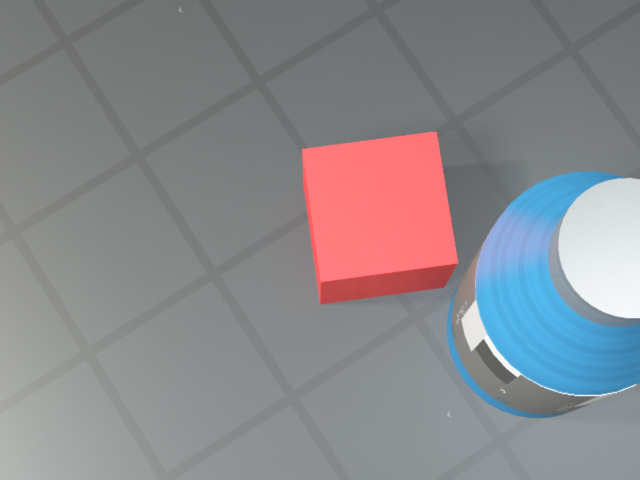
estimated depth of the block at pixel (x=378, y=217):
0.35 metres
estimated depth of the bottle at pixel (x=553, y=298):
0.28 metres
estimated depth of the spot at pixel (x=596, y=412):
0.38 metres
estimated depth of the spot at pixel (x=429, y=215):
0.35 metres
estimated depth of the spot at pixel (x=475, y=224):
0.39 metres
estimated depth of the spot at pixel (x=384, y=26):
0.41 metres
farther of the spot at pixel (x=445, y=287) and the spot at pixel (x=499, y=352):
the spot at pixel (x=445, y=287)
